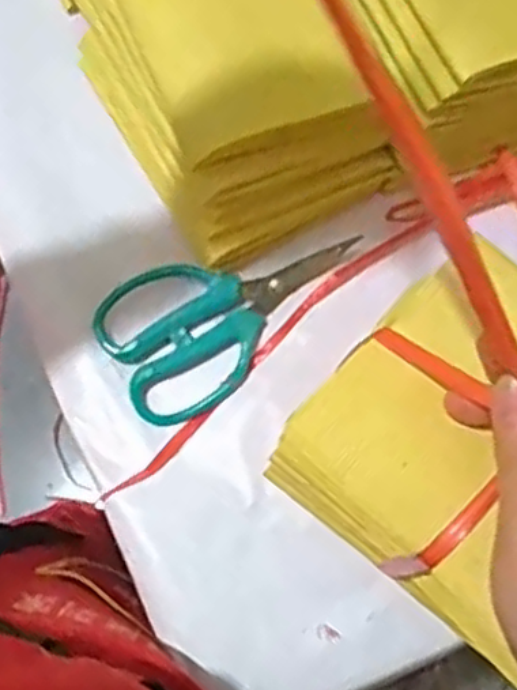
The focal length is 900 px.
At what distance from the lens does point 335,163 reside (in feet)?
1.577

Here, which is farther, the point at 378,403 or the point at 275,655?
the point at 275,655

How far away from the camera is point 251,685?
468 millimetres

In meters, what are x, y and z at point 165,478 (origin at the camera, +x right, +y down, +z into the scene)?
(-0.051, 0.073, 0.489)

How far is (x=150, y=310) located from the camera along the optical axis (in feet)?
1.644

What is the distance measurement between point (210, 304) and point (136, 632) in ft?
0.592

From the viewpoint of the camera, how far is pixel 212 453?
0.494 m

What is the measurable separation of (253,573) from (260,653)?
0.136ft

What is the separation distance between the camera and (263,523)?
489 millimetres

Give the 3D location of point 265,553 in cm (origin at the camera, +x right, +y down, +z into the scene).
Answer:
(0.4, 11.3, 48.5)

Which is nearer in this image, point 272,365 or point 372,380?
point 372,380

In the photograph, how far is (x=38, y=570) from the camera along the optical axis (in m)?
0.513

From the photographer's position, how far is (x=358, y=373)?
14.40 inches

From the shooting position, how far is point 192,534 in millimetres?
485

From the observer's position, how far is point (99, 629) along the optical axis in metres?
0.445

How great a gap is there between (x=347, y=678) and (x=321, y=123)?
28.6 cm

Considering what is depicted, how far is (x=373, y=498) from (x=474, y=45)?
0.759 ft

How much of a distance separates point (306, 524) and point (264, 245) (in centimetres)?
15.7

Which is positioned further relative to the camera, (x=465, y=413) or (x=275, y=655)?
(x=275, y=655)

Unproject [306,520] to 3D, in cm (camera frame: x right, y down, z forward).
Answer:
(2.6, 9.7, 49.1)

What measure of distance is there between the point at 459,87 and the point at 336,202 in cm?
9.8
